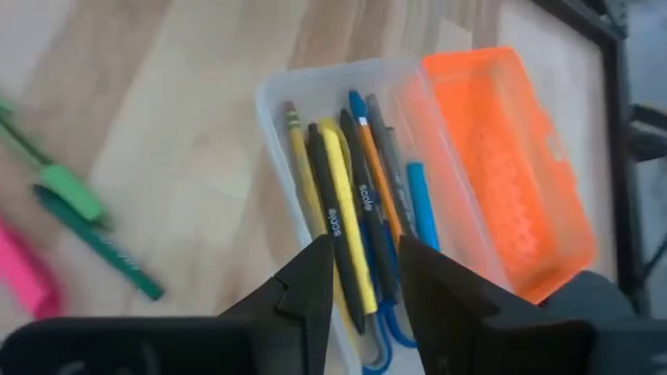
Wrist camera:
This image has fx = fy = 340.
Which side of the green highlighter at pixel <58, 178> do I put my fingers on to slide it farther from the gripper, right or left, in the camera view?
right
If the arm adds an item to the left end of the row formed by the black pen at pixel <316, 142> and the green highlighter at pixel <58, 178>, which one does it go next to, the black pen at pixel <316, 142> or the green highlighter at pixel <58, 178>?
the green highlighter
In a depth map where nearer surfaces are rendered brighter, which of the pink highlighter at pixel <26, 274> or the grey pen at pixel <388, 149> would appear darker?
the grey pen
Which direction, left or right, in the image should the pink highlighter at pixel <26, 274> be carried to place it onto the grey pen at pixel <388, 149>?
right
